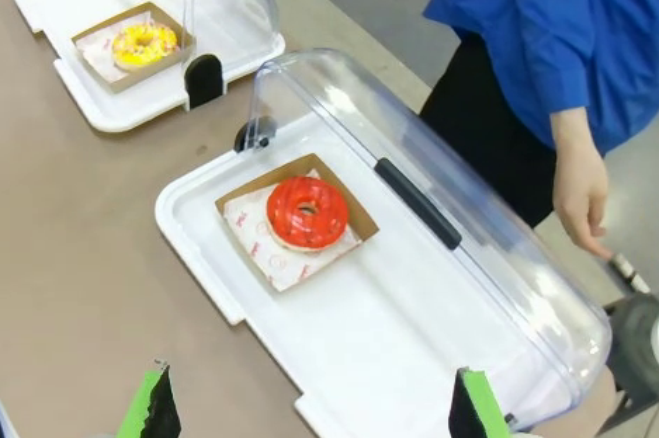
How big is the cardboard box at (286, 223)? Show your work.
Actual span ≈ 13.9 cm
Edges: (244, 252), (344, 185)
Span in the image = √((344 - 244)² + (252 - 185)²) = 120 px
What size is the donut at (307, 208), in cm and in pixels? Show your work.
Actual span ≈ 9.0 cm
Edges: (267, 214), (347, 214)
Span in the image = 347 - 267 = 80 px
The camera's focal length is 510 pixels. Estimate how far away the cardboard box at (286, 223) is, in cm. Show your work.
Depth = focal length · actual span / span in the image = 510 · 13.9 / 120 = 59.1 cm
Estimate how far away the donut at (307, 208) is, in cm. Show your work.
Depth = focal length · actual span / span in the image = 510 · 9.0 / 80 = 57.4 cm
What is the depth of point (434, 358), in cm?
53.2
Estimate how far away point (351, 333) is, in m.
0.533
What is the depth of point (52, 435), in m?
0.444
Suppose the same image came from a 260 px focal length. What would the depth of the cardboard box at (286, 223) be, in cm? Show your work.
Depth = focal length · actual span / span in the image = 260 · 13.9 / 120 = 30.1 cm
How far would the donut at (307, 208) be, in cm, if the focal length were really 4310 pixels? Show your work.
Depth = focal length · actual span / span in the image = 4310 · 9.0 / 80 = 484.9 cm
